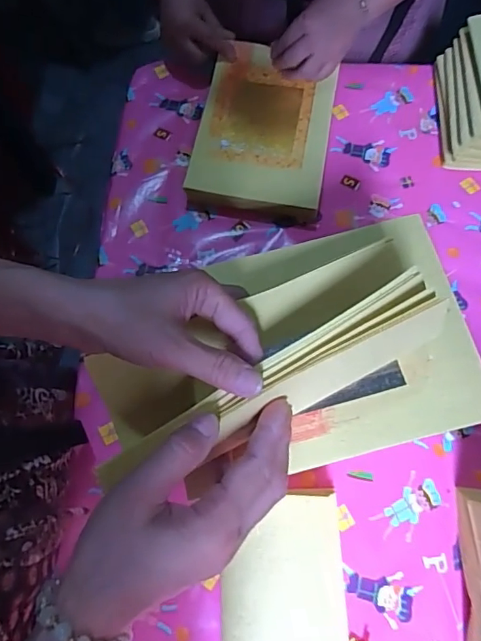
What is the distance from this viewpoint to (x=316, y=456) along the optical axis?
0.361 meters

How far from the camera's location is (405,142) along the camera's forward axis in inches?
25.40

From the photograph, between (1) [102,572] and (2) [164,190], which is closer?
(1) [102,572]

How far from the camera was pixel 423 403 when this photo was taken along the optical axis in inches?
14.35

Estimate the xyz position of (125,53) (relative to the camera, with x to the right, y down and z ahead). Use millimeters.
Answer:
(-408, -946, 1655)

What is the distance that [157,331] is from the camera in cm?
28.4

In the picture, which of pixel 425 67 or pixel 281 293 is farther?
pixel 425 67

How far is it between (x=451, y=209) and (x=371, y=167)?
0.361 feet

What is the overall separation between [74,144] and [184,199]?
44.09 inches

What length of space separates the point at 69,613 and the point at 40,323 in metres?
0.148

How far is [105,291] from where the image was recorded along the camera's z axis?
28.0 centimetres

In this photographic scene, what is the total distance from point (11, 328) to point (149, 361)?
92 millimetres

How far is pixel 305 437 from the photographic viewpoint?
0.362 meters

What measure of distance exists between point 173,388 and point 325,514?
0.764 ft

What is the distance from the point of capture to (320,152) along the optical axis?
1.974ft

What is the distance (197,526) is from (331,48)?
54.8cm

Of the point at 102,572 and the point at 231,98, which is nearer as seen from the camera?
the point at 102,572

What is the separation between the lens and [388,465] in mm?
543

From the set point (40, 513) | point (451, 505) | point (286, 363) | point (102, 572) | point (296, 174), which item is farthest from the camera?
point (296, 174)

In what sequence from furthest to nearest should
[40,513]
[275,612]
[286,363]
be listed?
[275,612] → [40,513] → [286,363]

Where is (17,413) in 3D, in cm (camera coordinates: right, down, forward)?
(-18.7, 7.6, 41.3)

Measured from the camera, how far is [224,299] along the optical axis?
30.8cm

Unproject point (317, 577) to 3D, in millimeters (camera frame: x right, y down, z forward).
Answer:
(68, 233, 486)
